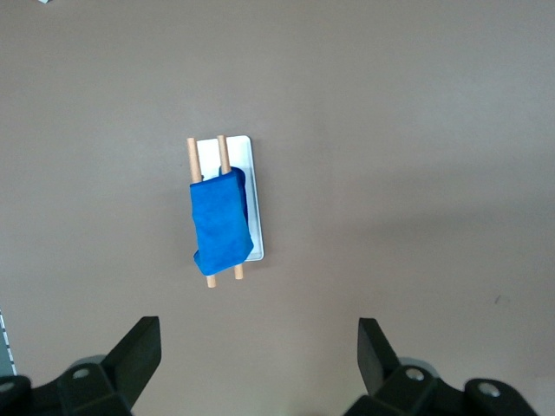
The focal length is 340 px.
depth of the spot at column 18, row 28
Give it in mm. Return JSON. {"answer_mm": 631}
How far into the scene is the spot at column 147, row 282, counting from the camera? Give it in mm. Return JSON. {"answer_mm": 695}
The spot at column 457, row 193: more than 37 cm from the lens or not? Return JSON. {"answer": true}
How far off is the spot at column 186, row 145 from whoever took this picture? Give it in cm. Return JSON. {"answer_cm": 64.4}
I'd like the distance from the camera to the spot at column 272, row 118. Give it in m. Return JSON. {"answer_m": 0.626}
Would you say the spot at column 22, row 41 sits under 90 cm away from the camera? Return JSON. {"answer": true}
